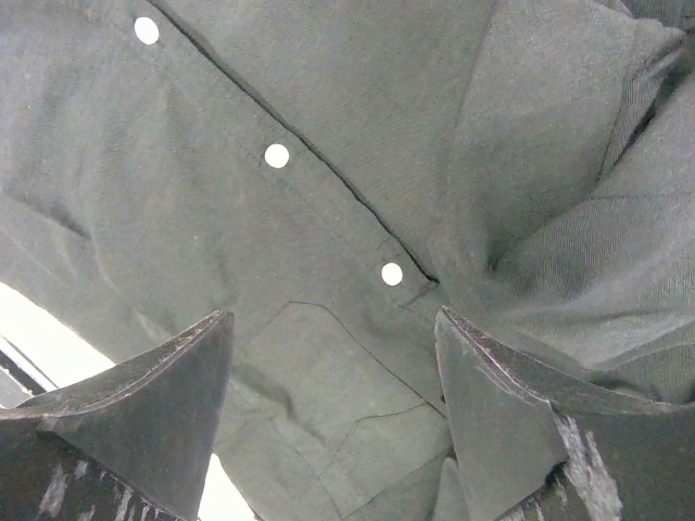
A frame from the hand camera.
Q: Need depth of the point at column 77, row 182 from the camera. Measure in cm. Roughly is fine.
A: I'd estimate 25cm.
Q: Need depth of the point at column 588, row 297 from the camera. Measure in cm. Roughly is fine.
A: I'd estimate 13cm.
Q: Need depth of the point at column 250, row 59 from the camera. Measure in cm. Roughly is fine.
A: I'd estimate 21cm.
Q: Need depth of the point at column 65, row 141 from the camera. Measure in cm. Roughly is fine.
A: I'd estimate 25cm.
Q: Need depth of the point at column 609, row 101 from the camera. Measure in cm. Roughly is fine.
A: I'd estimate 12cm.
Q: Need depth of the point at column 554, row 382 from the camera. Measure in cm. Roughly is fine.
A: I'd estimate 8cm.
